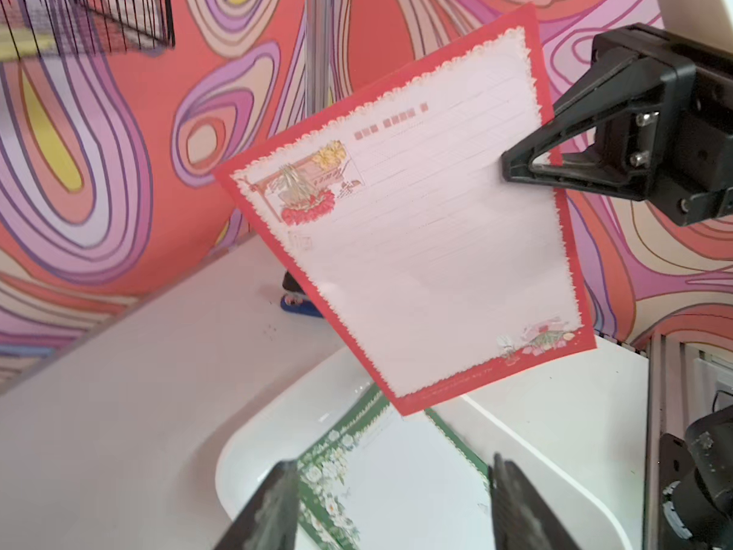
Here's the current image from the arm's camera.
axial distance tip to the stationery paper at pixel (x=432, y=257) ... 16.2cm
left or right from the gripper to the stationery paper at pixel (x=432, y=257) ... right
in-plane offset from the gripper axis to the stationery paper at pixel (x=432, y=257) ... right by 2.5cm, then down by 2.7cm
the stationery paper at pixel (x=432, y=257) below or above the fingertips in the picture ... above
